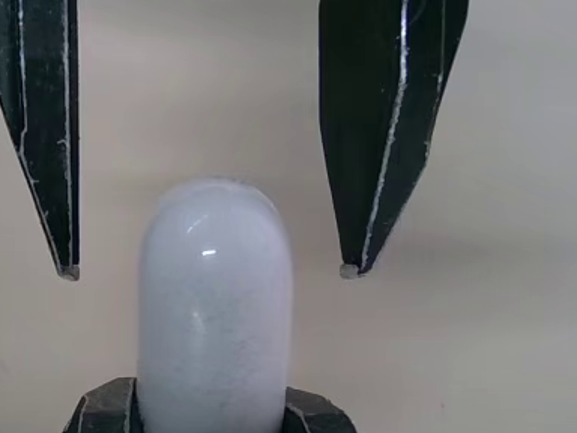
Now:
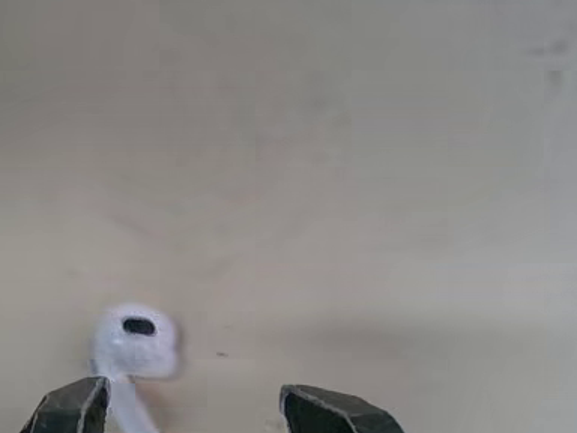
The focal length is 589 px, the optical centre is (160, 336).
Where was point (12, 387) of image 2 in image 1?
out of view
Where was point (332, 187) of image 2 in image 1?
out of view
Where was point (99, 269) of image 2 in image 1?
out of view
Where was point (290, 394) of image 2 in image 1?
on the gripper
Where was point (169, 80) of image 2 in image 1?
out of view
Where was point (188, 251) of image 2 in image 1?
out of view
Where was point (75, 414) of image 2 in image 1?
on the gripper
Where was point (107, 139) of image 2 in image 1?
out of view
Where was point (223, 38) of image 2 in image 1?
out of view
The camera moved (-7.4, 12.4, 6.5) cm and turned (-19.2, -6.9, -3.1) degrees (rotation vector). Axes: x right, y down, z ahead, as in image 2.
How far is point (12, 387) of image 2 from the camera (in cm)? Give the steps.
Match in image 1: out of view, so can't triangulate
Estimated depth ≈ 11.3 cm
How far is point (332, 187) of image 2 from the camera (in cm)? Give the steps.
Match in image 1: out of view, so can't triangulate
Estimated depth ≈ 11.2 cm
